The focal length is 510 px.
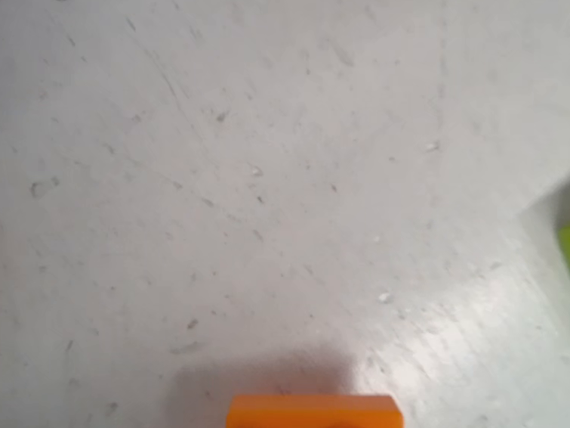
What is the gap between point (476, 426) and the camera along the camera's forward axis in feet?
0.375

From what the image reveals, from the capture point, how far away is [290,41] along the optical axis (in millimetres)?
108

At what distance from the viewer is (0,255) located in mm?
99

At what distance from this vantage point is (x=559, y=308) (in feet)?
0.387

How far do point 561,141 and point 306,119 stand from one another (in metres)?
0.061

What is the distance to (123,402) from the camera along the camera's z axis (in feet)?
0.336

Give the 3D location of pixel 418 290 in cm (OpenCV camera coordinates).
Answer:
(3.0, 1.6, 11.3)

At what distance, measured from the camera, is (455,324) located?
0.114 metres

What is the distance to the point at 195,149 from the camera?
0.105 meters

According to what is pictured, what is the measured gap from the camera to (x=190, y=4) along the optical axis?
105 mm

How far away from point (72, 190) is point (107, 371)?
0.113 ft

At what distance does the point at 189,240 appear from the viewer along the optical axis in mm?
105

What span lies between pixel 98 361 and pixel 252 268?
35mm

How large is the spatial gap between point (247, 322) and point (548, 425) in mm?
73

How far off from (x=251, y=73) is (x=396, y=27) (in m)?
0.034

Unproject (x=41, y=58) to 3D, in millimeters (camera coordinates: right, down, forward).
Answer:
(-48, -29, 101)

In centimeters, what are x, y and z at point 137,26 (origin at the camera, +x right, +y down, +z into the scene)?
(-3.0, -3.6, 10.4)
